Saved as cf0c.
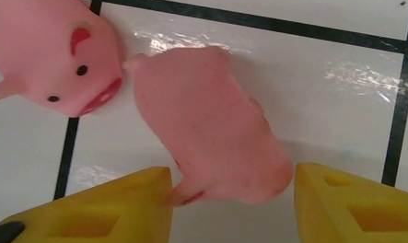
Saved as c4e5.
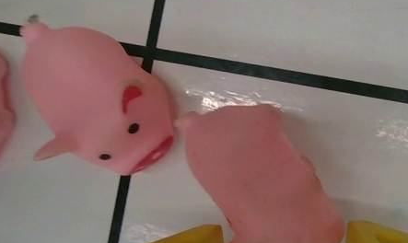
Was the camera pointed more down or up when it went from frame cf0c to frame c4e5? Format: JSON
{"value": "up"}
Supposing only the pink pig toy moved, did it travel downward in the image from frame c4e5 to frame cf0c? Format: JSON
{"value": "no"}
